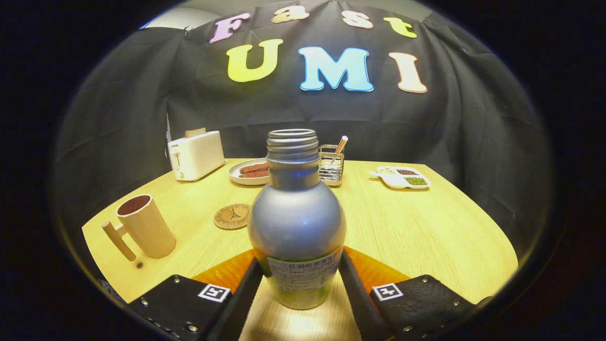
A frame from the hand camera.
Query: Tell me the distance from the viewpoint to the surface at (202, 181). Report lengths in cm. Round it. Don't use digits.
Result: fifty-one centimetres
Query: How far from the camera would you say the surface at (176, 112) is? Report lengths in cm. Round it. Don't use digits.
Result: eighty-five centimetres
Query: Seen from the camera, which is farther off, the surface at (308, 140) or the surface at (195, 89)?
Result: the surface at (195, 89)
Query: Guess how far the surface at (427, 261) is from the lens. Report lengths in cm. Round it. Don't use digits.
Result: fifteen centimetres
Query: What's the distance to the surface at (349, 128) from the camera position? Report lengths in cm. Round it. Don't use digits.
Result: seventy-one centimetres
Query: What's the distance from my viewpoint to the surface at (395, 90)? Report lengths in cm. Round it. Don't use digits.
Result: sixty centimetres
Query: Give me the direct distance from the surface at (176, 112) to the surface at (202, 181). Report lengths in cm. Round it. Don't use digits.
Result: seventy-nine centimetres
